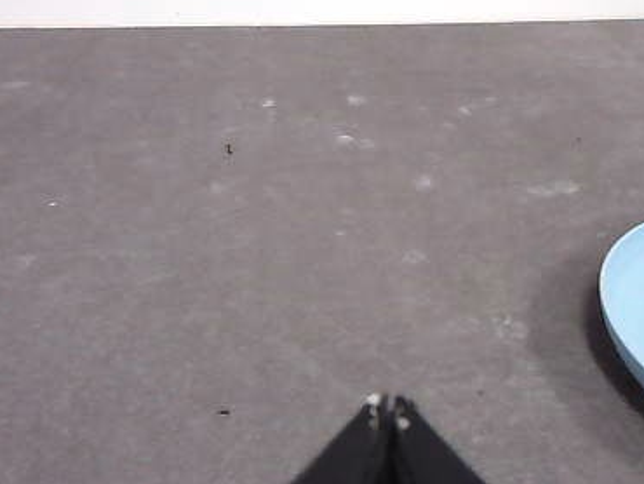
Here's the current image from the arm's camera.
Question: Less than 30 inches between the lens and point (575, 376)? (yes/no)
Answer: yes

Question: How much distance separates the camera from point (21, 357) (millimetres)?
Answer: roughly 337 millimetres

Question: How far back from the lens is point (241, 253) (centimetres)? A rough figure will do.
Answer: roughly 41 centimetres

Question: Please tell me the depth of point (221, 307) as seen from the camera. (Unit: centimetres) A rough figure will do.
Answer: roughly 37 centimetres

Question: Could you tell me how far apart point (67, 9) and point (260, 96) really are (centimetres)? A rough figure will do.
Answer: roughly 25 centimetres

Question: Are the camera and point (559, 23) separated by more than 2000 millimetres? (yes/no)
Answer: no

